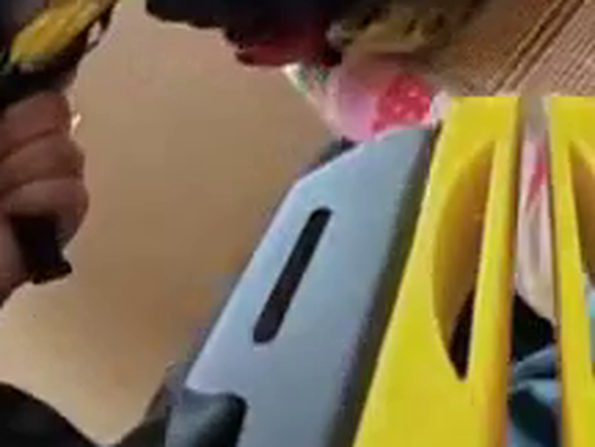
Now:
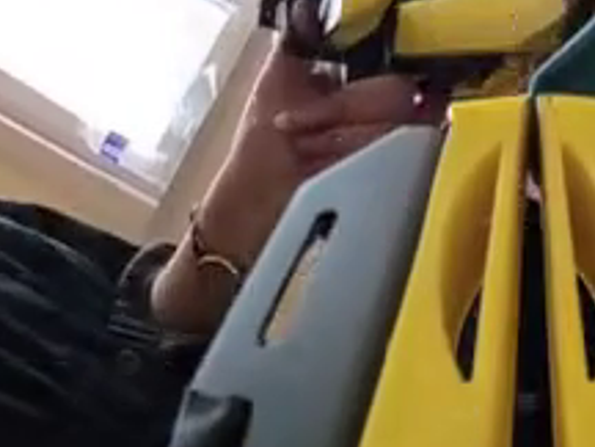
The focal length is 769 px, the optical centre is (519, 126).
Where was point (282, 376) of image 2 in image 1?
on the gripper
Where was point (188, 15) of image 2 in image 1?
out of view
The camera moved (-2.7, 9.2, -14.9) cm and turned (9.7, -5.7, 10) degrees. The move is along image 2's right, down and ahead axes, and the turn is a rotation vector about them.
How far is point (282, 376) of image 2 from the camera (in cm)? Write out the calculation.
Match in image 1: it moves with the camera, so can't triangulate
Estimated depth ≈ 7.5 cm
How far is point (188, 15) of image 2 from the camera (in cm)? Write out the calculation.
Match in image 1: out of view, so can't triangulate
Estimated depth ≈ 185.0 cm
